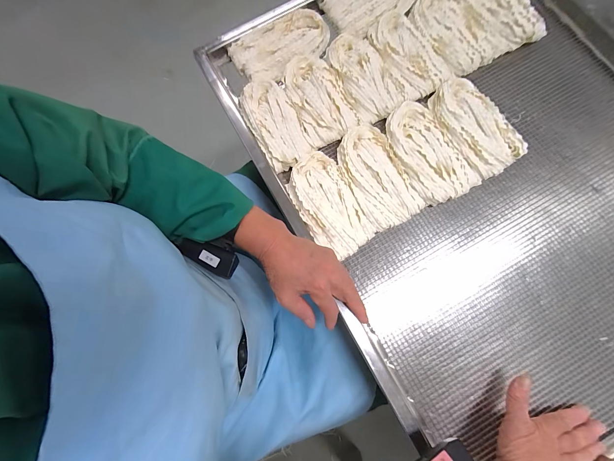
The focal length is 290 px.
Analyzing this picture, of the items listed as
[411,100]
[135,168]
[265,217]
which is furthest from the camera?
[411,100]

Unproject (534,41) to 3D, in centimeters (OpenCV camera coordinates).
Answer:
(36.9, -30.7, 46.3)

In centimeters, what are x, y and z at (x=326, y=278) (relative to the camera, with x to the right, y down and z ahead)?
(2.3, 5.7, 33.8)

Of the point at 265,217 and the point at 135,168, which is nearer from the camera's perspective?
the point at 135,168

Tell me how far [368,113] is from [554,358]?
0.43 m

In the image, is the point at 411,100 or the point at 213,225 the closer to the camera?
the point at 213,225

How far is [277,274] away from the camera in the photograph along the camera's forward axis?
1.137 ft

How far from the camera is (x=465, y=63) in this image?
450 mm

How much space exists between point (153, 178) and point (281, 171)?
0.19 meters

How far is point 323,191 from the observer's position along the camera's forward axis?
0.41 meters

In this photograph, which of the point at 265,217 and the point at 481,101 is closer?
the point at 265,217

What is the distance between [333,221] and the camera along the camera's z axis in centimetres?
40.1

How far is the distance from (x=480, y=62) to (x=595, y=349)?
445 mm

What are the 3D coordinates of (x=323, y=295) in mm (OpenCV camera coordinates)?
(19, 77, 336)

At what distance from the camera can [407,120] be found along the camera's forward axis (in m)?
0.44

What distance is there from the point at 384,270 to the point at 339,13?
17.27 inches

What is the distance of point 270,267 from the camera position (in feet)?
1.15

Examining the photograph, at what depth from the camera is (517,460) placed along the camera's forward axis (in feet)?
0.96

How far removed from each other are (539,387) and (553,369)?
0.101 ft

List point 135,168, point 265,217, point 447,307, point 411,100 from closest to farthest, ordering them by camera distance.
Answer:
point 135,168 < point 265,217 < point 447,307 < point 411,100

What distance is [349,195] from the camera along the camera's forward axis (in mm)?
417

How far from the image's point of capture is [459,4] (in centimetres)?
48.2

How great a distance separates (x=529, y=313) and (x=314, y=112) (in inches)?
16.65
